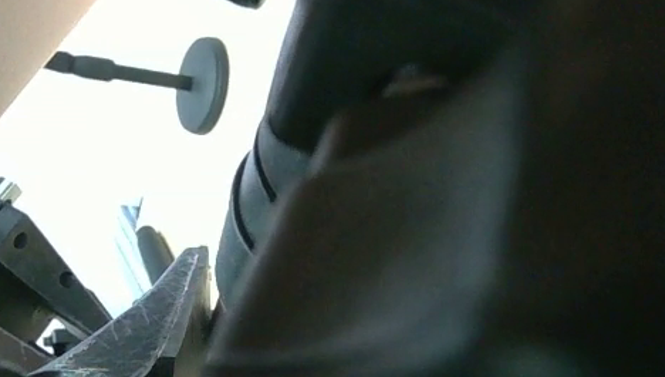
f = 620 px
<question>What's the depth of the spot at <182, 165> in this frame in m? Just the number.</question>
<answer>0.721</answer>
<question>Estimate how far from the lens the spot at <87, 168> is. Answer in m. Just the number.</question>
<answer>0.824</answer>
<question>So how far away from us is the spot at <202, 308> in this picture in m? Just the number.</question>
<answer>0.107</answer>
